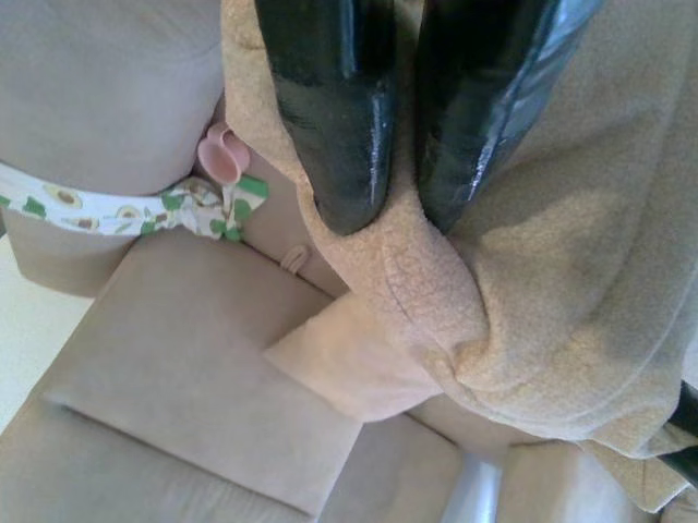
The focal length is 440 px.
| the spot at (372, 461) camera depth | 89.3 centimeters |
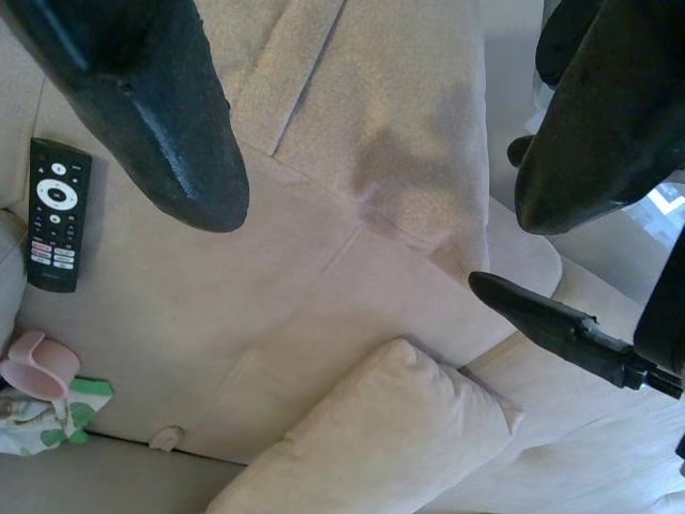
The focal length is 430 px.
| the spot at (409, 92) camera depth | 27.0 centimeters |
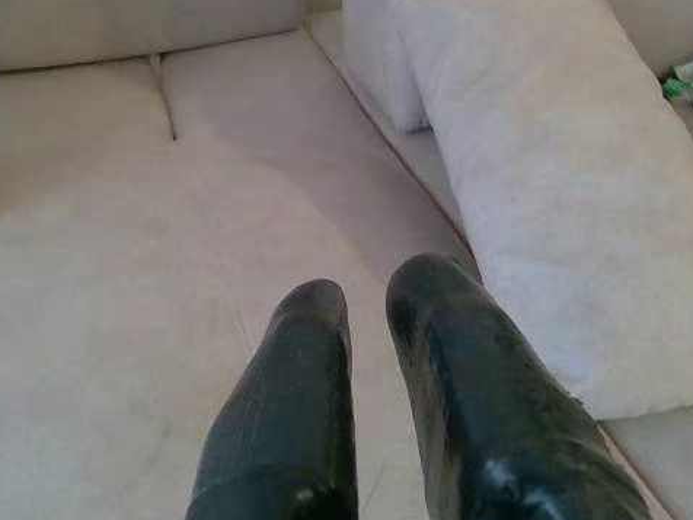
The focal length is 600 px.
| the spot at (162, 299) camera depth | 60.6 centimeters |
